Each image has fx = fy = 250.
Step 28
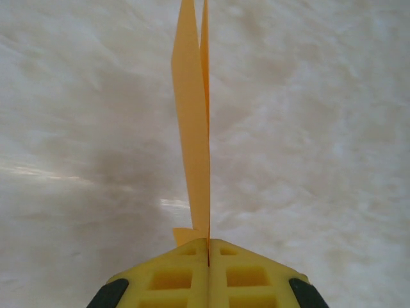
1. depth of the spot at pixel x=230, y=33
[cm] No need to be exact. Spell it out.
Twenty-seven centimetres.
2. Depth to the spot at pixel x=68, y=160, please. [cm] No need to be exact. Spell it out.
Twenty-one centimetres.
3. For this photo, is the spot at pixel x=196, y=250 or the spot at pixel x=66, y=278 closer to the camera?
The spot at pixel x=196, y=250.
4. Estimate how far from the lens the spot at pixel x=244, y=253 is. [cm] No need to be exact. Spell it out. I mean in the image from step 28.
Eight centimetres.
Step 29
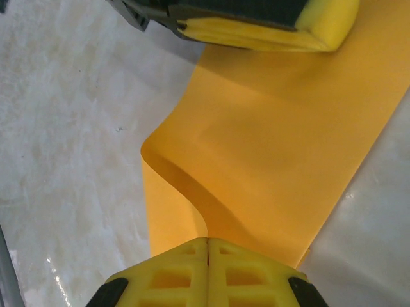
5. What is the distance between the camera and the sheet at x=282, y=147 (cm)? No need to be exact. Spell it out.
Eleven centimetres.
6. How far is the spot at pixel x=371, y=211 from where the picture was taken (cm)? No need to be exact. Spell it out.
Nine centimetres.
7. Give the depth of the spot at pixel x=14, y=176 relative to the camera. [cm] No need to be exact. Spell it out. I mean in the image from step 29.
Twenty-seven centimetres.
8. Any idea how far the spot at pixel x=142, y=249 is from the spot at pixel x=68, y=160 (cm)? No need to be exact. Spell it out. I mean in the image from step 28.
Ten centimetres.
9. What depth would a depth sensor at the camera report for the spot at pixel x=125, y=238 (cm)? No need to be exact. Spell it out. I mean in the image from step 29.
Sixteen centimetres.
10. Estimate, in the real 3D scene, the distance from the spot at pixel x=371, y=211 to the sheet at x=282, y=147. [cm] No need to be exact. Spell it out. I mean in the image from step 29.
Four centimetres.
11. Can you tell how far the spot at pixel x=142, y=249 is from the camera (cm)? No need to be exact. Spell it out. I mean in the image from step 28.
Twenty-two centimetres.
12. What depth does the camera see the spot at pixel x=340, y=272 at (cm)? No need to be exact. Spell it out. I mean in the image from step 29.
Nine centimetres.
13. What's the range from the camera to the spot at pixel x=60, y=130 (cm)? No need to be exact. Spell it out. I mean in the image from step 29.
Twenty-three centimetres.
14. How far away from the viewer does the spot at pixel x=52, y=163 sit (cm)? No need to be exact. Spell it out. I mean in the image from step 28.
Twenty centimetres.
